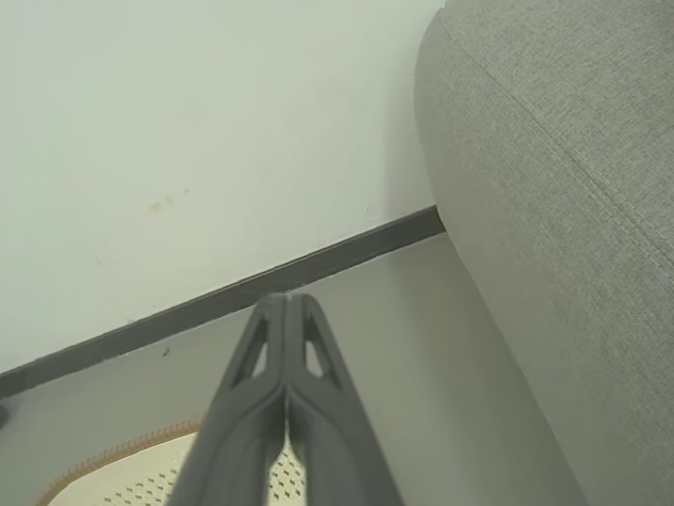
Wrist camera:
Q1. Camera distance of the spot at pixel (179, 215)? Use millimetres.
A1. 661

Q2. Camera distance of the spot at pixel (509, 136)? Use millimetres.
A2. 317

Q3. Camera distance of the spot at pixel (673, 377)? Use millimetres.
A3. 198

